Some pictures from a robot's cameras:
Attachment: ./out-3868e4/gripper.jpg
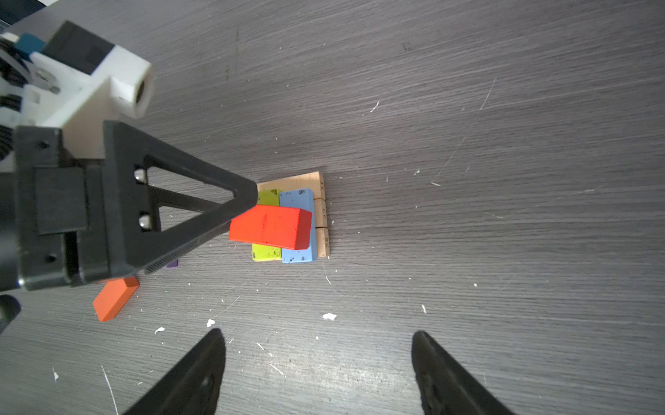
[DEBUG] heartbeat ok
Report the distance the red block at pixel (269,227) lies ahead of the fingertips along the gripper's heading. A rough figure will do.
9cm.

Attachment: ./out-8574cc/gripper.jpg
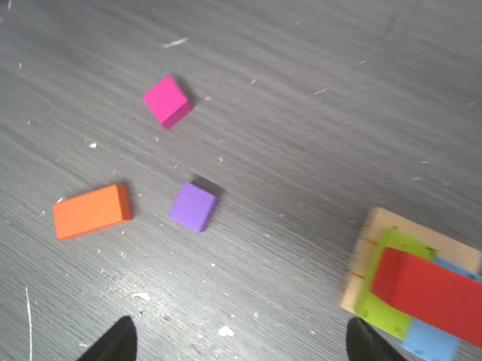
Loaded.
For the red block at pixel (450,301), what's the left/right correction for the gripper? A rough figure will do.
11cm to the right.

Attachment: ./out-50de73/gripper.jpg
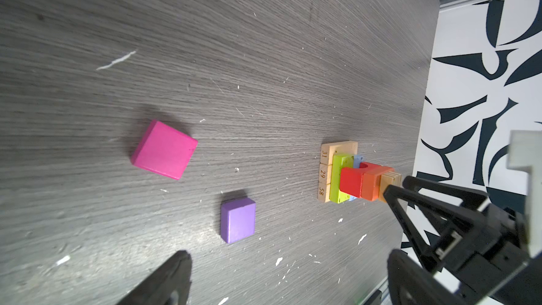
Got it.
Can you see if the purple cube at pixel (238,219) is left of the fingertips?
Yes.

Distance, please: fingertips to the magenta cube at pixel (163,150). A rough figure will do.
10cm.

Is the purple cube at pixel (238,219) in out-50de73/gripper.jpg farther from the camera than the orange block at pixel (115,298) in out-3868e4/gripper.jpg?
No.

